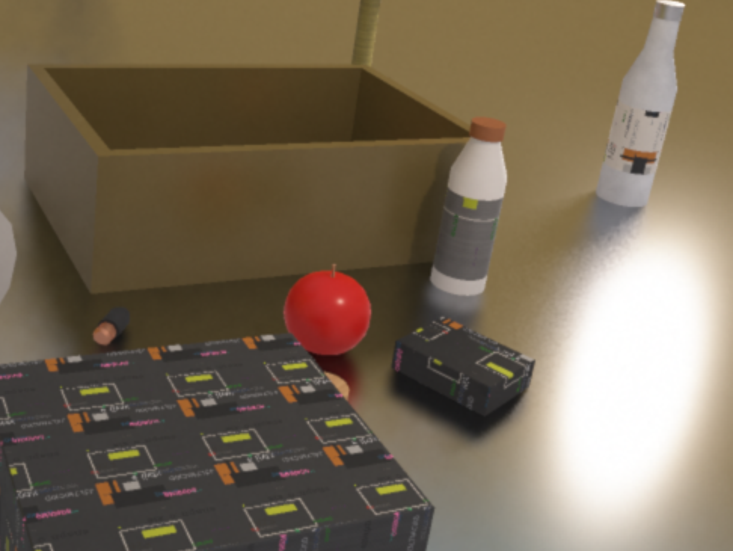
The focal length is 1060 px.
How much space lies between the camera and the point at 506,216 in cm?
116.2

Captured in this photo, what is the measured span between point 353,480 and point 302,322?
0.882 feet

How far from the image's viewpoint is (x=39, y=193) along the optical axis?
3.293 feet

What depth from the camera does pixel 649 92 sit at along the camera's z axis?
1.192 metres

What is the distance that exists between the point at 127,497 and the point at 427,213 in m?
0.545

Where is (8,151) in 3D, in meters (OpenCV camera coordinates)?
(-0.386, -0.133, 1.123)

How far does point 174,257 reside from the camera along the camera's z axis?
0.885m

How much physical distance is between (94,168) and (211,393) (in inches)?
11.90

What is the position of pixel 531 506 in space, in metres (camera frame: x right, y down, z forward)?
(0.105, 0.147, 0.697)

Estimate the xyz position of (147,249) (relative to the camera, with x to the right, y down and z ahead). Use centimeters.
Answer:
(-18.1, -2.1, 87.0)

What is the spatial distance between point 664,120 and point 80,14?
1.003 m

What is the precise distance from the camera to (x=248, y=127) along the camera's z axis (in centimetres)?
114.5

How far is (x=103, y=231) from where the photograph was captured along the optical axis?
2.767ft

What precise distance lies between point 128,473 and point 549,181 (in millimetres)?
865

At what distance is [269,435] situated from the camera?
22.35 inches

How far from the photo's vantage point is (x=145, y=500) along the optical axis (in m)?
0.504

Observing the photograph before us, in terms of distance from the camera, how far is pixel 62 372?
23.28 inches
